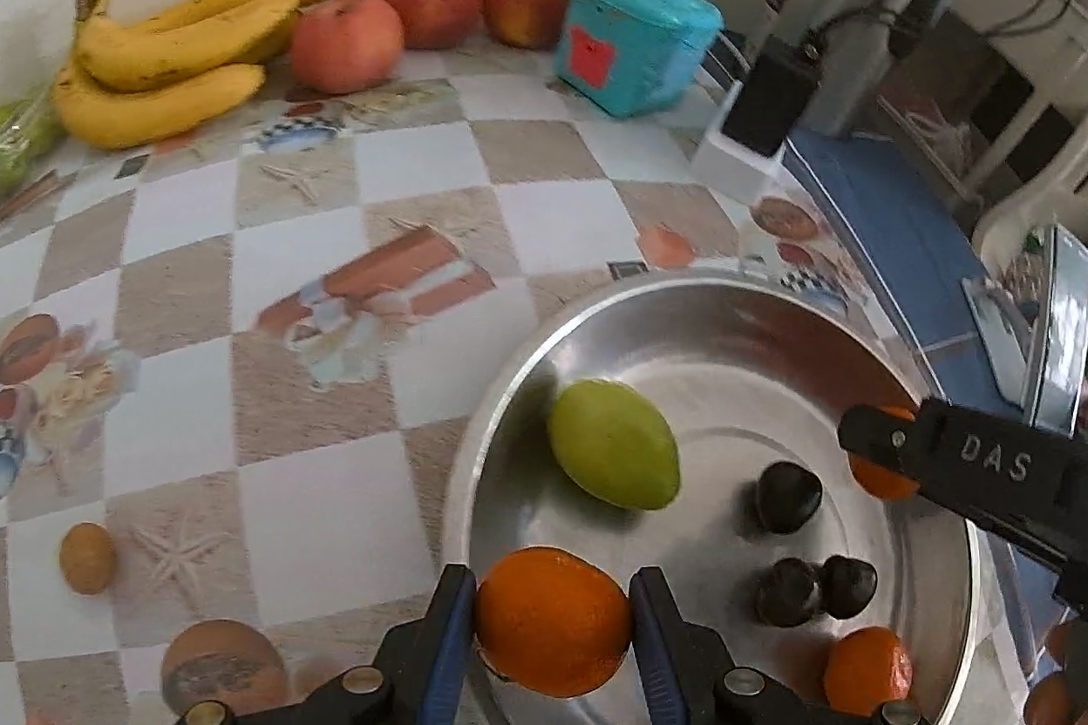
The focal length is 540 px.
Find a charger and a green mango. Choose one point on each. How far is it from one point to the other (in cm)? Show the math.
Charger: at (765, 104), depth ≈ 23.2 cm
Green mango: at (615, 445), depth ≈ 17.1 cm
Difference across the image ≈ 20.8 cm
Depth difference = 23.2 - 17.1 = 6.1 cm
Total distance = sqrt(difference across the image^2 + depth difference^2) = sqrt(20.8^2 + 6.1^2) = 21.7 cm
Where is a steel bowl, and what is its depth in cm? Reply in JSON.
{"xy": [722, 311], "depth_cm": 21.6}
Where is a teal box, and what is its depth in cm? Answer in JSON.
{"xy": [627, 52], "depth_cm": 25.0}
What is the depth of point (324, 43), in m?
0.225
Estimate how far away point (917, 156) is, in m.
0.395
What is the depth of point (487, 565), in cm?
16.1
